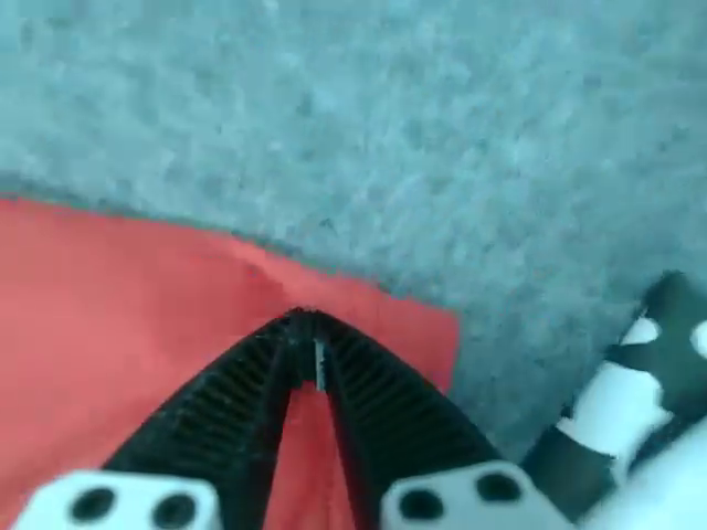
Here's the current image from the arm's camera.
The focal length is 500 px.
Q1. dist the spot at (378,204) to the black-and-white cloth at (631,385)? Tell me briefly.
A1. The distance from the spot at (378,204) to the black-and-white cloth at (631,385) is 2.8 in.

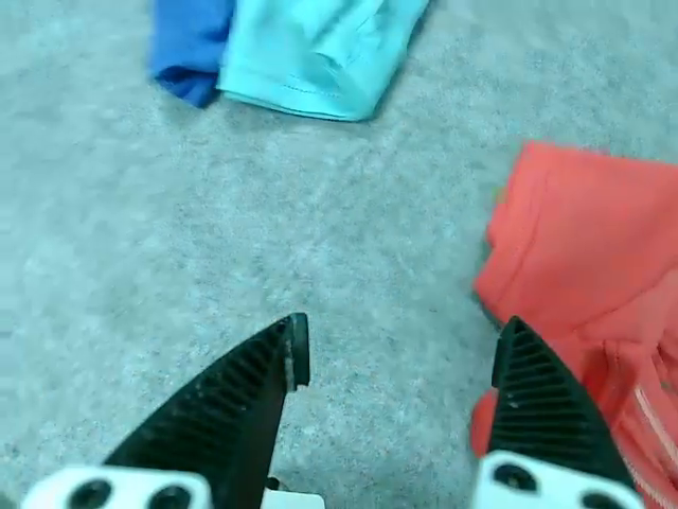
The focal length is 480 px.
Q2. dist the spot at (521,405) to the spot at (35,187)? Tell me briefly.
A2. The distance from the spot at (521,405) to the spot at (35,187) is 10.8 in.

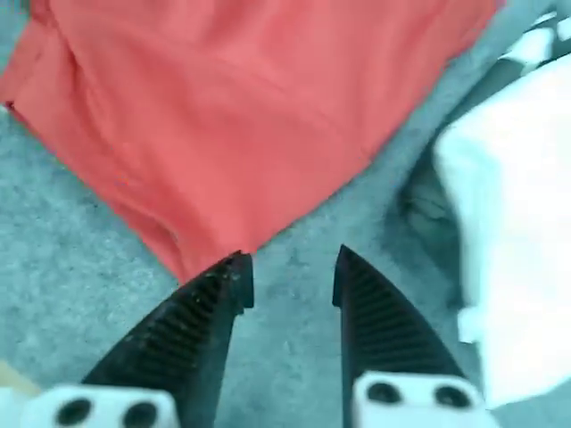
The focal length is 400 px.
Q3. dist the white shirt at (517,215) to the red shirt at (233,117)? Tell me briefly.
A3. The distance from the white shirt at (517,215) to the red shirt at (233,117) is 5.2 in.

